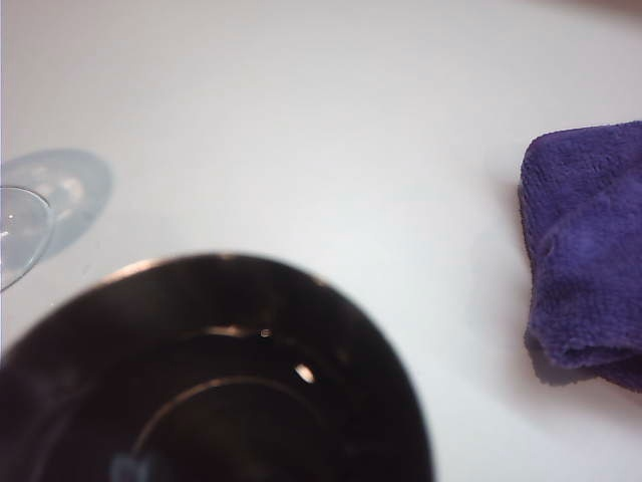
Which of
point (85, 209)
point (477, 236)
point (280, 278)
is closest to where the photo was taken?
point (280, 278)

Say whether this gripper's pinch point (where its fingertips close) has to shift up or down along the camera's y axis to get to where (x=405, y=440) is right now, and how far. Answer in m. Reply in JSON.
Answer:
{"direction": "down", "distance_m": 0.029}

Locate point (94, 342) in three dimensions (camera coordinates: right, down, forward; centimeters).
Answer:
(-8.2, 3.6, 16.2)

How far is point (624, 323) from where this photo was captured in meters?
0.138

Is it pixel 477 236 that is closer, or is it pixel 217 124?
pixel 477 236

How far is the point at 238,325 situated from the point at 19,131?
0.676ft

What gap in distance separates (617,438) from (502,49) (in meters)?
0.248

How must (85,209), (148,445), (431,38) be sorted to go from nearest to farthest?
(148,445)
(85,209)
(431,38)

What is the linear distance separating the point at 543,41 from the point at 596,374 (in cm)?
23.9

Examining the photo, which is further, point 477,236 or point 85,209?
point 85,209

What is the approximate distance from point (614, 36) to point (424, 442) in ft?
1.009

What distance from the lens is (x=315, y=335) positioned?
0.562 feet

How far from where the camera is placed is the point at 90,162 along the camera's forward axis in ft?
0.831

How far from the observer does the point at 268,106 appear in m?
0.278

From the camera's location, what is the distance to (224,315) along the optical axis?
174mm

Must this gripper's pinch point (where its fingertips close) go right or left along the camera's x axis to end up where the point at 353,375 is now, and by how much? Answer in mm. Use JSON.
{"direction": "right", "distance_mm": 19}

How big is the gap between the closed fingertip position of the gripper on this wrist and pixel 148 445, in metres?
0.078

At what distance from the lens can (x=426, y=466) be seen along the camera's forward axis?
15.0 centimetres

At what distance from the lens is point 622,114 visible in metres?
0.258

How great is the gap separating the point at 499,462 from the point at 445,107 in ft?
0.632

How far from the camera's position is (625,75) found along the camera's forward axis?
0.282 meters

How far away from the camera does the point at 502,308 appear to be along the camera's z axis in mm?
185

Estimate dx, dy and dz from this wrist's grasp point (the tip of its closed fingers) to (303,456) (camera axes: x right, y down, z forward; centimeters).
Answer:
(0.1, 3.2, 5.2)

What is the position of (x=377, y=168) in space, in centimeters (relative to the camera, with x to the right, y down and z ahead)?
(2.7, -3.8, 24.0)

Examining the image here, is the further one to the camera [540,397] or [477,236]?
[477,236]

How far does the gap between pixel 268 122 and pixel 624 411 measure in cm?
21.9

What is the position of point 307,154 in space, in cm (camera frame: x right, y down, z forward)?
(-1.1, -4.7, 25.0)
